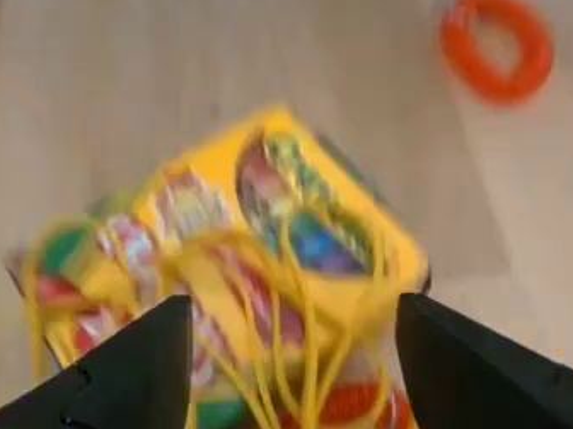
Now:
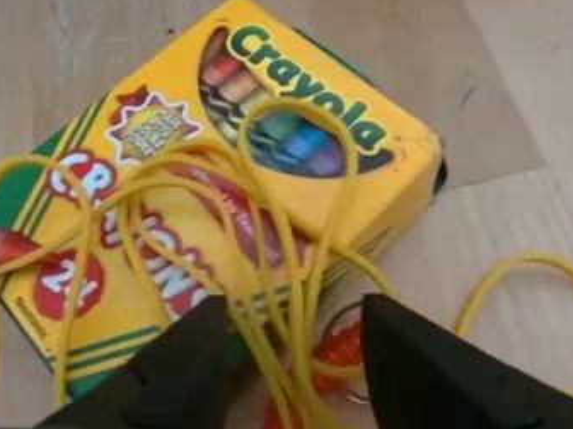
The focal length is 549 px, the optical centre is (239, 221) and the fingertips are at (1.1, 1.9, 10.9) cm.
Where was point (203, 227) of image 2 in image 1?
[224, 302]
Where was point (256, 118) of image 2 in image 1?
[281, 217]
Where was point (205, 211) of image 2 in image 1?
[228, 290]
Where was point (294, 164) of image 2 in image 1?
[308, 260]
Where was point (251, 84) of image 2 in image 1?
[279, 184]
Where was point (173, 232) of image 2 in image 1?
[198, 303]
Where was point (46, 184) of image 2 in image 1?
[95, 241]
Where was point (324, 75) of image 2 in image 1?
[339, 187]
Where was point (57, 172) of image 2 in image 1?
[105, 233]
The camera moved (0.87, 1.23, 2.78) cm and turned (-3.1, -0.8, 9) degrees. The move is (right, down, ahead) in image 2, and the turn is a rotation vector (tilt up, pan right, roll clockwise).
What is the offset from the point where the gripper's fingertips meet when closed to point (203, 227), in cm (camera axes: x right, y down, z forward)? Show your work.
In image 1: (224, 302)
Lens distortion: small
Without the rotation = (224, 302) rotated by (3.1, 0.8, -9) degrees = (242, 273)
Parallax in y = 273 - 227 = 46 px
Pixels from centre = 273 - 221 = 52 px
Depth = (focal length * move down - pixels from centre * move ahead) / parallax = (549 * 1.23 - 52 * 2.78) / 46 = (675.27 - 144.56) / 46 = 530.71 / 46 = 11.5 cm
Right of the camera = (x - centre x) * depth / focal length = (203 - 239) * 11.5 / 549 = -0.8 cm
Down from the camera = (y - centre y) * depth / focal length = (227 - 221) * 11.5 / 549 = 0.1 cm
Offset = (right, down, depth) - fingertips = (-0.8, 0.1, 11.5) - (1.1, 1.9, 10.9) = (-1.9, -1.8, 0.6) cm
Would closing now pinch that exact spot? maybe
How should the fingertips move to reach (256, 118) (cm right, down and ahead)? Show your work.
In image 1: (281, 217)
Lens distortion: small
Without the rotation = (281, 217) rotated by (3.1, 0.8, -9) degrees = (285, 180)
Parallax in y = 180 - 118 = 62 px
Pixels from centre = 180 - 221 = -41 px
Depth = (focal length * move down - pixels from centre * move ahead) / parallax = (549 * 1.23 - (-41) * 2.78) / 62 = (675.27 - (-113.98)) / 62 = 789.25 / 62 = 12.7 cm
Right of the camera = (x - centre x) * depth / focal length = (256 - 239) * 12.7 / 549 = 0.4 cm
Down from the camera = (y - centre y) * depth / focal length = (118 - 221) * 12.7 / 549 = -2.4 cm
Offset = (right, down, depth) - fingertips = (0.4, -2.4, 12.7) - (1.1, 1.9, 10.9) = (-0.7, -4.3, 1.8) cm
Would closing now pinch that exact spot? no
